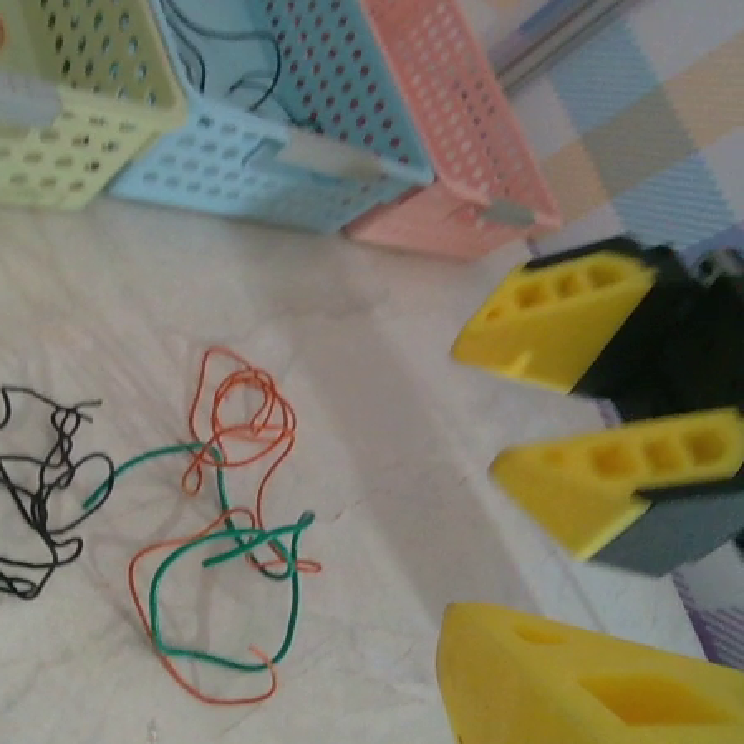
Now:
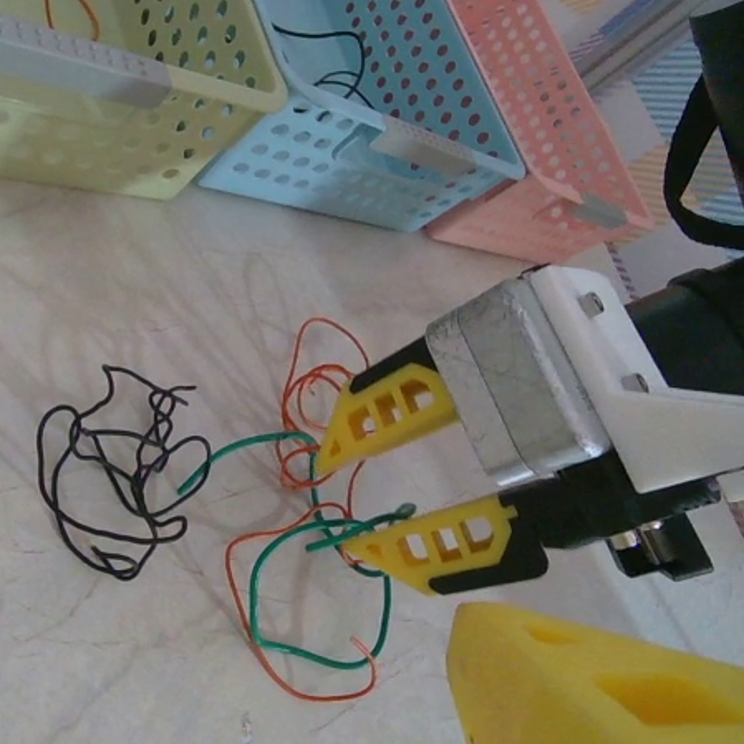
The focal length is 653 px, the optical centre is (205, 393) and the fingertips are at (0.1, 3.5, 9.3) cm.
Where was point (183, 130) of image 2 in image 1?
[81, 146]
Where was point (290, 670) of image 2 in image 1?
[197, 675]
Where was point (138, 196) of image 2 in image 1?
[44, 208]
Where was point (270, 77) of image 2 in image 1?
[170, 92]
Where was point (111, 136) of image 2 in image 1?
[8, 153]
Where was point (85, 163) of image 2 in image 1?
out of view
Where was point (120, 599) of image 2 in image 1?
[22, 618]
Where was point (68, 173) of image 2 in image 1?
out of view
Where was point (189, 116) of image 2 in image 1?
[86, 133]
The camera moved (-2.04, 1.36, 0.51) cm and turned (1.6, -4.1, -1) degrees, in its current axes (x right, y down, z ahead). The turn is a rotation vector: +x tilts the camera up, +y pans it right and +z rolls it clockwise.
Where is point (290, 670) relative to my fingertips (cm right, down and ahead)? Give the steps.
In image 1: (197, 675)
Lens distortion: small
Without the rotation = (197, 675) rotated by (-1.6, 4.1, 1) degrees = (239, 698)
Disparity in x = 239 - 290 = -51 px
Pixels from centre = 239 - 205 = 34 px
Depth = (focal length × move right - pixels from centre × move ahead) / disparity = (653 × (-2.04) - 34 × 0.51) / (-51) = (-1332.12 - 17.34) / (-51) = -1349.46 / (-51) = 26.5 cm
Right of the camera = (x - centre x) × depth / focal length = (290 - 205) × 26.5 / 653 = 3.4 cm
Down from the camera = (y - centre y) × depth / focal length = (670 - 393) × 26.5 / 653 = 11.2 cm
From the fingertips = (right, down, depth) - fingertips = (3.4, 11.2, 26.5) - (0.1, 3.5, 9.3) = (3.3, 7.7, 17.2) cm
Between the fingers? no
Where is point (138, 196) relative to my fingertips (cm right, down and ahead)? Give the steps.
In image 1: (44, 208)
Lens distortion: small
Without the rotation = (44, 208) rotated by (-1.6, 4.1, 1) degrees = (97, 228)
Disparity in x = 97 - 138 = -41 px
Pixels from centre = 97 - 205 = -108 px
Depth = (focal length × move right - pixels from centre × move ahead) / disparity = (653 × (-2.04) - (-108) × 0.51) / (-41) = (-1332.12 - (-55.08)) / (-41) = -1277.04 / (-41) = 31.1 cm
Right of the camera = (x - centre x) × depth / focal length = (138 - 205) × 31.1 / 653 = -3.2 cm
Down from the camera = (y - centre y) × depth / focal length = (196 - 393) × 31.1 / 653 = -9.4 cm
From the fingertips = (right, down, depth) - fingertips = (-3.2, -9.4, 31.1) - (0.1, 3.5, 9.3) = (-3.3, -12.9, 21.8) cm
Between the fingers? no
